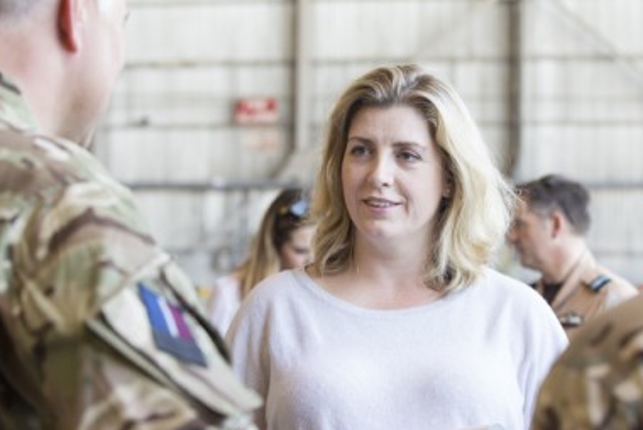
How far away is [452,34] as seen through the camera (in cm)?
1592

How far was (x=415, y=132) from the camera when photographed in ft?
9.17

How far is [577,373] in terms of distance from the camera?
1.35 metres

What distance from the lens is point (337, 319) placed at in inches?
105

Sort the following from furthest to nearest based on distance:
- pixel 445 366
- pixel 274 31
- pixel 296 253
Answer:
pixel 274 31 → pixel 296 253 → pixel 445 366

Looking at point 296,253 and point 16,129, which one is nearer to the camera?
point 16,129

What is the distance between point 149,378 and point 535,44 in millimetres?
14780

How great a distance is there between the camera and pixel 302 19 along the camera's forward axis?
16208 mm

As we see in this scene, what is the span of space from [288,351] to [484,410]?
0.38m

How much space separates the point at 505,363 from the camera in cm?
262

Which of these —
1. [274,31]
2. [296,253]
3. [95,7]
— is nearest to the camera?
[95,7]

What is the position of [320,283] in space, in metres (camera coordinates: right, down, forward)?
(0.00, 0.13, 2.74)

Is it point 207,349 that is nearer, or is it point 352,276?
point 207,349

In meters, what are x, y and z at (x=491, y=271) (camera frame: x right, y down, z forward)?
(0.34, 0.11, 2.79)

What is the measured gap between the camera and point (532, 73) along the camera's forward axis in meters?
15.8

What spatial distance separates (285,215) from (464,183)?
2.28 meters

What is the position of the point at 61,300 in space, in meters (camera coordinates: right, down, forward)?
(-0.26, 0.09, 1.44)

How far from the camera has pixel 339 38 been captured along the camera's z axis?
16.2 metres

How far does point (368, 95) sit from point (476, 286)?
1.45 ft

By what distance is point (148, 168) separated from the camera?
17.0m

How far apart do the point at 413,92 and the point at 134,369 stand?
147 cm

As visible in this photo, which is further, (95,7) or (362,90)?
(362,90)

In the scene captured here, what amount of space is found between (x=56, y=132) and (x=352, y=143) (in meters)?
1.14
